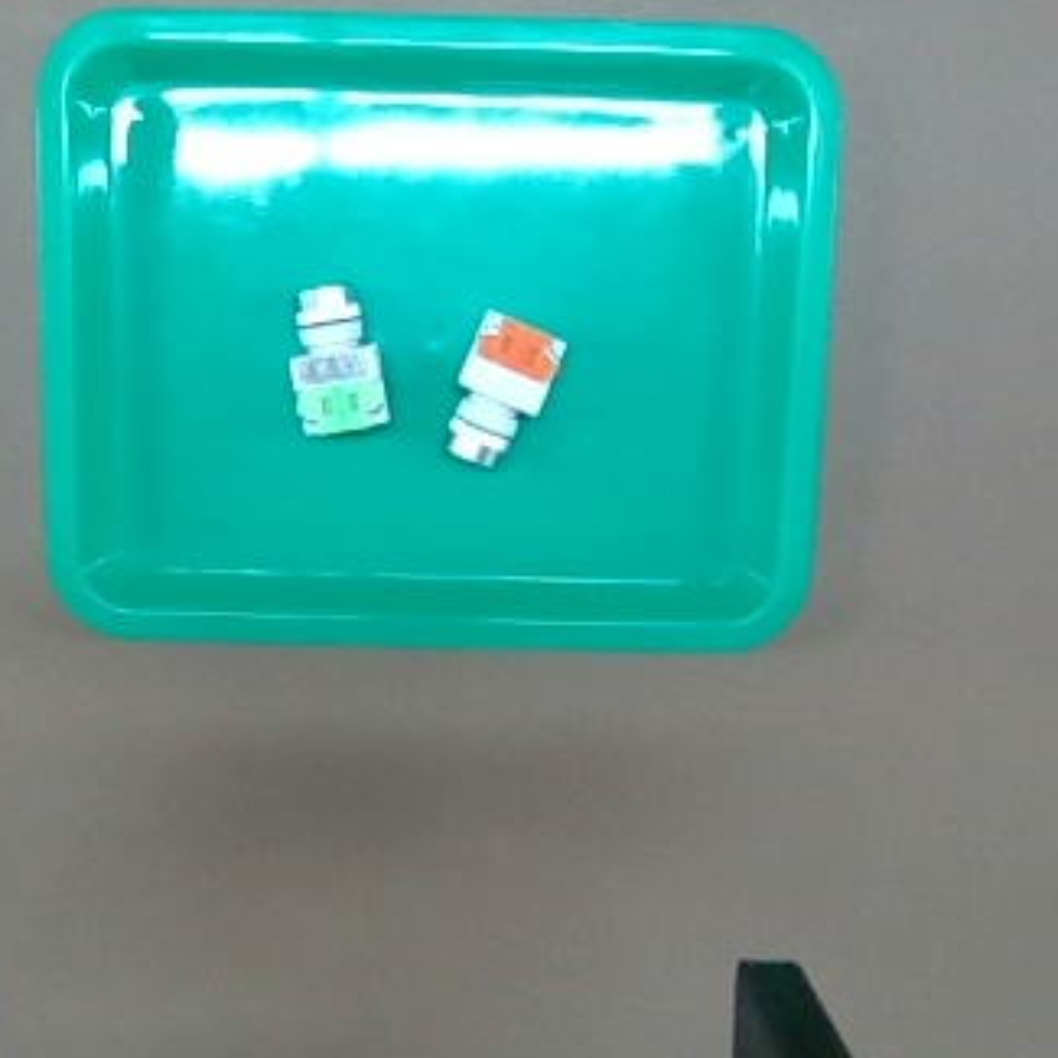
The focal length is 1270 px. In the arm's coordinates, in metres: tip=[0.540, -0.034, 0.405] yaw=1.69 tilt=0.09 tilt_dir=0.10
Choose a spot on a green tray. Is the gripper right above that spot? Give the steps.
Green tray: at (600, 180)
Spot straight below the gripper: (424, 487)
Offset right in the picture ≈ 0.080 m
Offset up in the picture ≈ 0.133 m
Picture right, in the arm's axes = (cos(yaw), sin(yaw)) = (cos(1.69), sin(1.69)) = (-0.119, 0.993)
Picture up, in the arm's axes = (-sin(yaw), cos(yaw)) = (-0.993, -0.119)
Move = offset right × picture right + offset up × picture up = 0.080 × (-0.119, 0.993) + 0.133 × (-0.993, -0.119) = (-0.142, 0.064) m
Target = tip + move = (0.540, -0.034) + (-0.142, 0.064) = (0.398, 0.030) m
Distance to move = √((-0.142)² + 0.064²) = 0.156 m
Lined up (within 0.02 m)? 0.156 ≥ 0.02, so no
